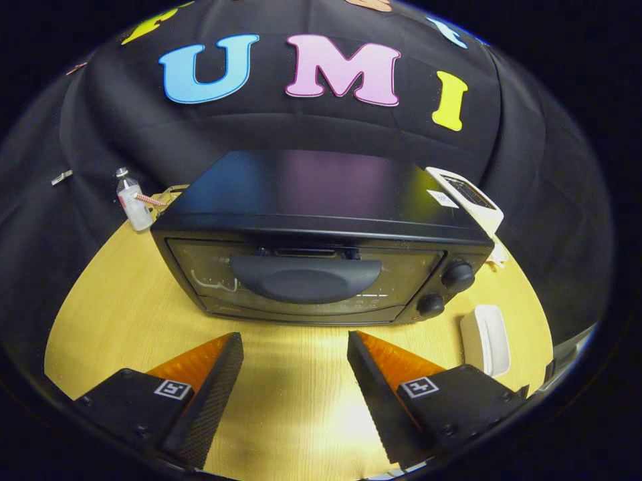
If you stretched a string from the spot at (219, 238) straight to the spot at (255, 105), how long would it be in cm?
65.6 cm
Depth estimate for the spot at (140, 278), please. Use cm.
29.1 cm
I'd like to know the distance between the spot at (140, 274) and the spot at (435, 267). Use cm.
45.0 cm
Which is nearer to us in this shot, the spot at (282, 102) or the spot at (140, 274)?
the spot at (140, 274)
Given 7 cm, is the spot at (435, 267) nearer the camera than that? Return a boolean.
false
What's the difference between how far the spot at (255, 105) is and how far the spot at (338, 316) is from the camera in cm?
31.9 cm
